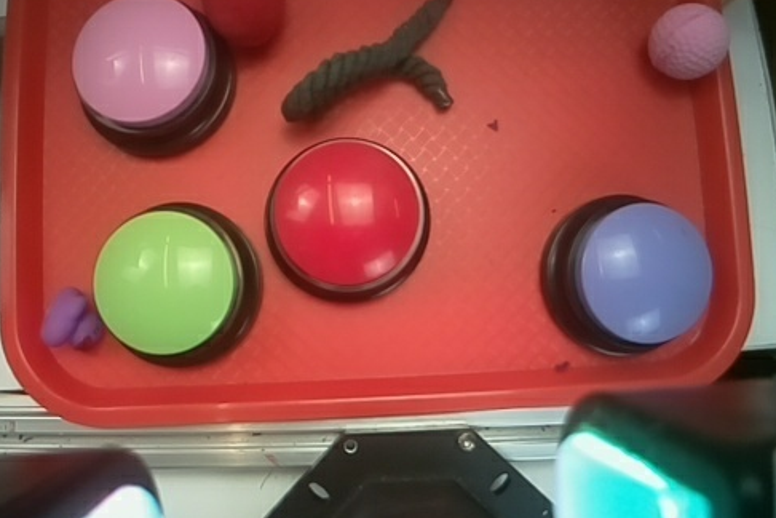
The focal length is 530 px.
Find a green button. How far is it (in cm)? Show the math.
Position in the image: (168, 283)
Edges: (113, 334), (215, 232)
Apparent size = sqrt((215 - 113)^2 + (334 - 232)^2) = 144 px
Physical size: about 7.1 cm
Depth = focal length * physical size / apparent size = 530 * 7.1 / 144 = 26.1 cm
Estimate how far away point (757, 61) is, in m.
0.31
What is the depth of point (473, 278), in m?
0.29
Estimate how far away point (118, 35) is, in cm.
26.5
